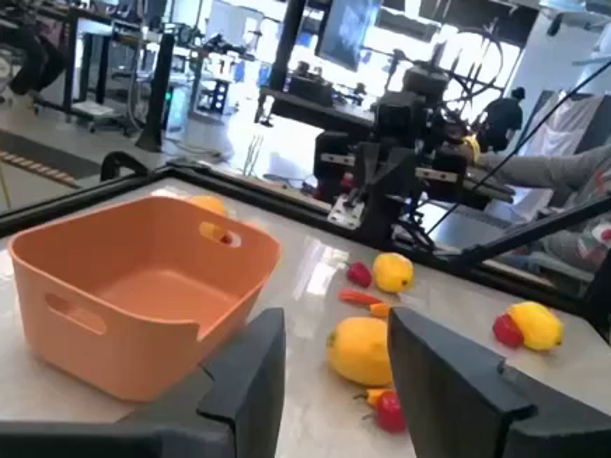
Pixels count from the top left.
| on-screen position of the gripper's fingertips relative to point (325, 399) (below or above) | above |
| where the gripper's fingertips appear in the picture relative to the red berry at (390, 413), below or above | above |
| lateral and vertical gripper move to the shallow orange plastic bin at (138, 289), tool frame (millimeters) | left by 160, down by 121 |
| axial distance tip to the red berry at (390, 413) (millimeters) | 188 |
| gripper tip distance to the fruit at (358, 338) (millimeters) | 277 |
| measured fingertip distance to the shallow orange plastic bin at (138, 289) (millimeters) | 357 |
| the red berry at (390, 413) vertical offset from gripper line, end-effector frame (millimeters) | down by 176 |
